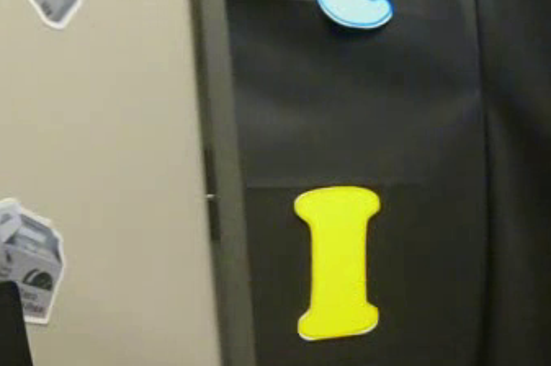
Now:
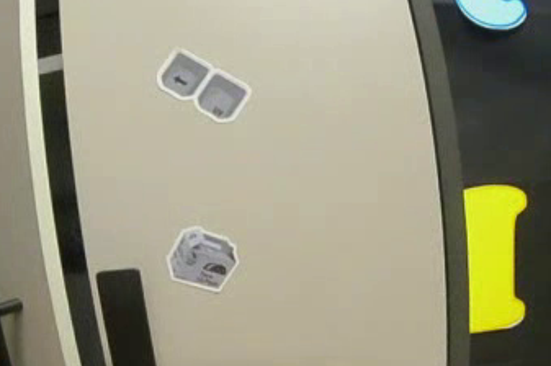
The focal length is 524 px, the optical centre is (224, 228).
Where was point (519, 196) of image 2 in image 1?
[371, 199]
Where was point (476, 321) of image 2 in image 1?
[317, 327]
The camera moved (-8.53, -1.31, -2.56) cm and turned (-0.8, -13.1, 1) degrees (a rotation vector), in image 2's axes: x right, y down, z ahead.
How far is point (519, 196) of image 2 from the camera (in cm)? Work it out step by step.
Match in image 1: (371, 199)
Lens distortion: too large to triangulate
Depth by eye: about 91.6 cm
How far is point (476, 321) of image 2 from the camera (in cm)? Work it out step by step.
Match in image 1: (317, 327)
Lens distortion: too large to triangulate
Depth by eye: about 94.5 cm
